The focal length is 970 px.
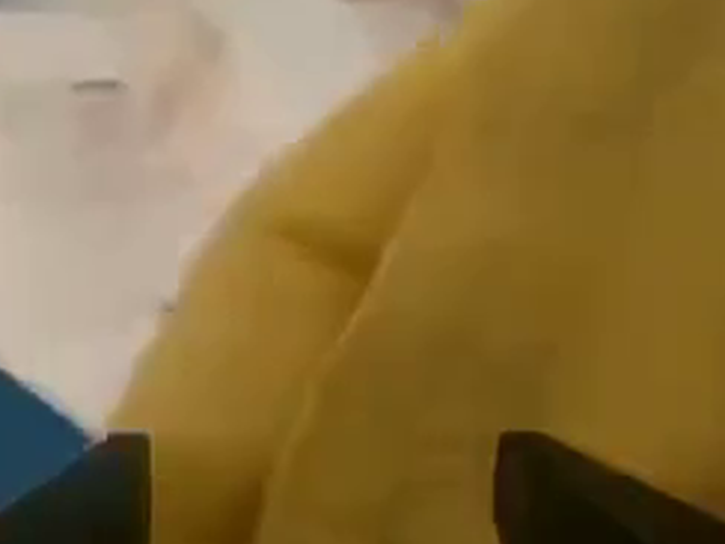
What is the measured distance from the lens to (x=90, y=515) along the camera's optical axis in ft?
0.25

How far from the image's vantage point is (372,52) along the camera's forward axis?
33.5 cm

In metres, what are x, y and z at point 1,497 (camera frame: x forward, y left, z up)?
(0.169, 0.067, -0.042)

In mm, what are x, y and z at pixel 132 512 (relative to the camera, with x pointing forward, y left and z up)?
(87, 22, -23)

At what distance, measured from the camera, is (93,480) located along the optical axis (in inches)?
3.38

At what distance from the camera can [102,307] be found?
0.21 metres

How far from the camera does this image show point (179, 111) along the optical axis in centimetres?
28.1

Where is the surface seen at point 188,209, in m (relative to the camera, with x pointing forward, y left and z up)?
(0.249, 0.046, 0.016)

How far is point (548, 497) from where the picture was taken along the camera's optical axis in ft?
0.30

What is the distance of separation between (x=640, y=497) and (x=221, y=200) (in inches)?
7.20

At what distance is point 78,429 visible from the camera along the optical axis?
0.607ft

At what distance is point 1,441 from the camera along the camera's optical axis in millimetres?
178

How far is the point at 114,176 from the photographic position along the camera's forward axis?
0.826 feet
